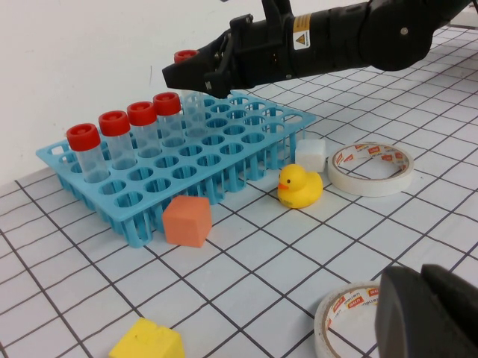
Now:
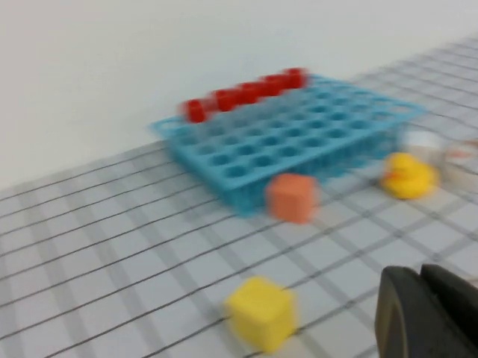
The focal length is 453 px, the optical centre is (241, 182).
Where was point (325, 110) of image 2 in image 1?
[220, 124]
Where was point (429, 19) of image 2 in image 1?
hidden
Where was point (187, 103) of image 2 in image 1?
[70, 129]
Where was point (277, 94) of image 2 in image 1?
[169, 113]
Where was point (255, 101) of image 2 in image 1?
[146, 122]
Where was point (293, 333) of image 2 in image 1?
out of view
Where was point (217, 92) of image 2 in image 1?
[104, 117]
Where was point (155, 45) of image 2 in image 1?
[35, 67]
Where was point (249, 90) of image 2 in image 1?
[138, 112]
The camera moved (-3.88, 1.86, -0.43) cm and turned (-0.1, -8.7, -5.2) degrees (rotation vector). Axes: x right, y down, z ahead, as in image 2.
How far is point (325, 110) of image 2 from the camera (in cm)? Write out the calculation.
In image 1: (220, 124)
Lens distortion: small
Without the rotation = (220, 124) rotated by (0.1, 8.7, 5.2) degrees = (294, 124)
Shift in x = 294 - 325 = -31 px
Pixels from centre = 294 - 241 = 53 px
Depth = (focal length × move right - pixels from centre × move ahead) / shift = (453 × (-3.88) - 53 × (-0.43)) / (-31) = (-1757.64 - (-22.79)) / (-31) = -1734.85 / (-31) = 56.0 cm
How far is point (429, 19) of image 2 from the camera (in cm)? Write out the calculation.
In image 1: hidden, so can't triangulate
Depth ≈ 88.1 cm
